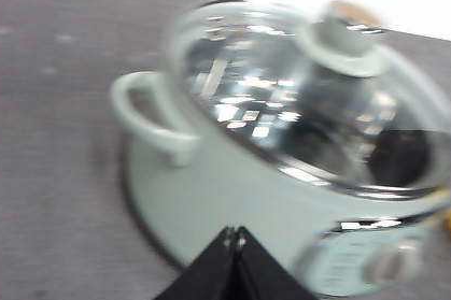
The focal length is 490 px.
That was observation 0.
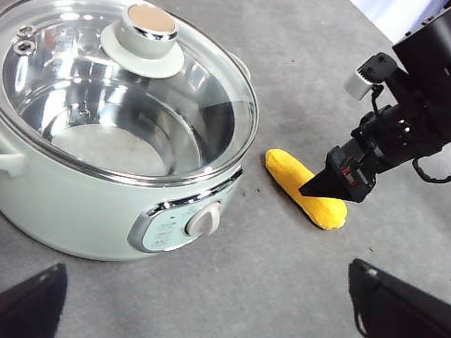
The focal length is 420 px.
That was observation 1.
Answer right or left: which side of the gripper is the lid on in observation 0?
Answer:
right
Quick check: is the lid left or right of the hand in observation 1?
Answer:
left
